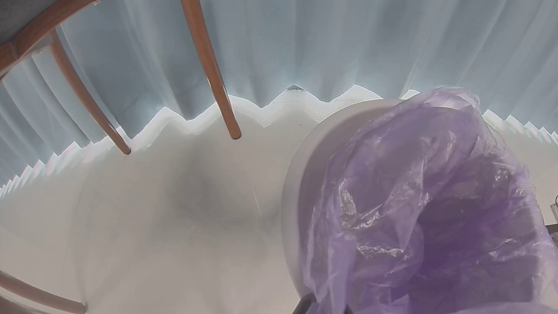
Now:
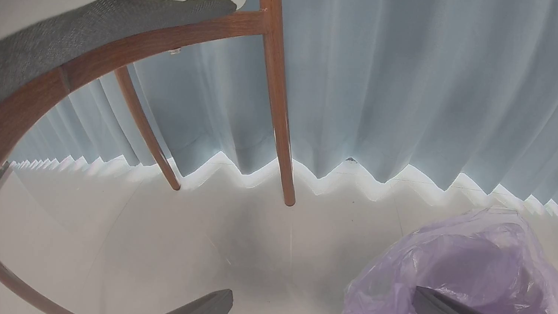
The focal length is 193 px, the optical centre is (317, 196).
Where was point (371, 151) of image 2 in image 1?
[310, 72]
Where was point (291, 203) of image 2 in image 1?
[238, 136]
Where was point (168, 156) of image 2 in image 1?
[115, 124]
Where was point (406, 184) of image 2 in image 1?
[354, 103]
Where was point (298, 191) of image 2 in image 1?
[242, 124]
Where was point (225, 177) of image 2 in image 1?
[173, 130]
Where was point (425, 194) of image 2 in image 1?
hidden
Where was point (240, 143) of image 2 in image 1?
[177, 87]
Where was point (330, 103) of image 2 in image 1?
[256, 26]
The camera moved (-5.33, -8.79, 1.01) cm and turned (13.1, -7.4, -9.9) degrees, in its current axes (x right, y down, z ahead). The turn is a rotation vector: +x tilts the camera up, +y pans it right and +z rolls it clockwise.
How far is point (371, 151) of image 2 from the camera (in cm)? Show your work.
In image 1: (310, 72)
Lens distortion: too large to triangulate
Depth by eye ≈ 50.8 cm
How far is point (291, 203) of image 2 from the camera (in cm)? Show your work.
In image 1: (238, 136)
Lens distortion: too large to triangulate
Depth by eye ≈ 50.1 cm
